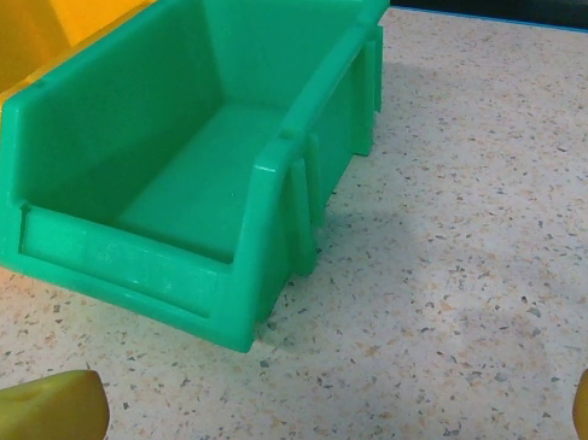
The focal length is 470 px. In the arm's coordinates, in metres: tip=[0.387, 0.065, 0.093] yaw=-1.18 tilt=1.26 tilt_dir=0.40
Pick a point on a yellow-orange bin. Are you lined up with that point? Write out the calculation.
Yellow-orange bin: pixel (19, 27)
Where the gripper would land, going straight down: below the picture
Gap right in the picture ≈ -0.208 m
Gap up in the picture ≈ 0.267 m
Picture right, in the arm's axes = (cos(yaw), sin(yaw)) = (cos(-1.18), sin(-1.18)) = (0.381, -0.925)
Picture up, in the arm's axes = (-sin(yaw), cos(yaw)) = (0.925, 0.381)
Move = gap right × picture right + gap up × picture up = -0.208 × (0.381, -0.925) + 0.267 × (0.925, 0.381) = (0.168, 0.294) m
Goal = tip + move = (0.387, 0.065) + (0.168, 0.294) = (0.555, 0.359) m
Length of the move = √(0.168² + 0.294²) = 0.339 m
Lined up (within 0.02 m)? 0.339 ≥ 0.02, so no
